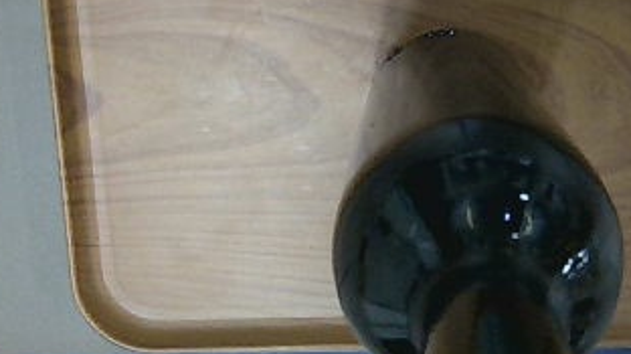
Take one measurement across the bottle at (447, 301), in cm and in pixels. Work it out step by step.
True size ≈ 6.3 cm
Edges: (342, 301), (613, 301)
Size in pixels = 613 − 342 = 271 px
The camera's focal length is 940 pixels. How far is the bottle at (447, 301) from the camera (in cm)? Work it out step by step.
Depth = focal length × true size / size in pixels = 940 × 6.3 / 271 = 21.9 cm
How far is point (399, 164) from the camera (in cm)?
22.2
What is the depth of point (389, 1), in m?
0.372
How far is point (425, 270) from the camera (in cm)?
20.4
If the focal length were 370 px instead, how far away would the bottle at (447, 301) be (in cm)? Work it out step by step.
Depth = focal length × true size / size in pixels = 370 × 6.3 / 271 = 8.6 cm
